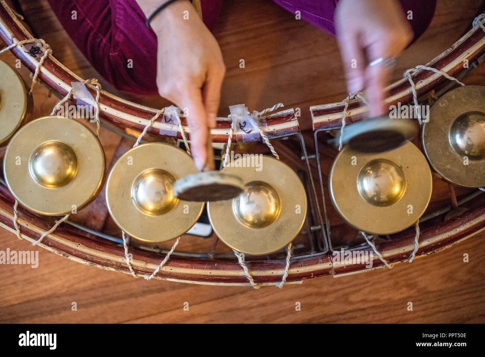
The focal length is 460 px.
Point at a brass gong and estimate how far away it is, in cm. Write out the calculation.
Position in the image: (381, 188)
Edges: (329, 191), (431, 186)
Size in the image = √((431 - 329)² + (191 - 186)²) = 102 px
True size ≈ 14.0 cm
Depth = focal length × true size / size in the image = 460 × 14.0 / 102 = 63.1 cm
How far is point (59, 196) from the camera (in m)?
0.64
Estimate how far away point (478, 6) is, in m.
0.82
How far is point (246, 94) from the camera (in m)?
0.82
